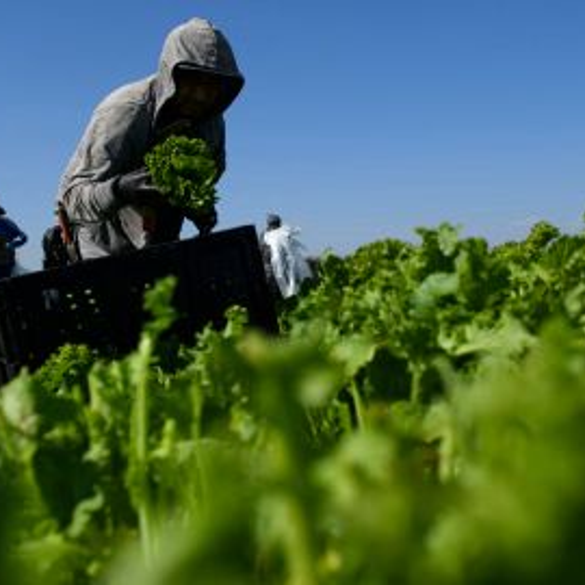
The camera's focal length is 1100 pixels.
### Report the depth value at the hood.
Roughly 2.82 meters

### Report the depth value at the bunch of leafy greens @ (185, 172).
Roughly 2.70 meters

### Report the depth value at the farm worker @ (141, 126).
Roughly 2.84 meters

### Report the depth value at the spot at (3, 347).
Roughly 1.95 meters

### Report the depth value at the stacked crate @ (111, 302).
Roughly 2.09 meters

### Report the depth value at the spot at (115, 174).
Roughly 2.80 meters

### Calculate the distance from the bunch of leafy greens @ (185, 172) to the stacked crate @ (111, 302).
Roughly 0.69 meters

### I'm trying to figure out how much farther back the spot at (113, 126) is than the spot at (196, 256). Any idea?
Roughly 0.67 meters

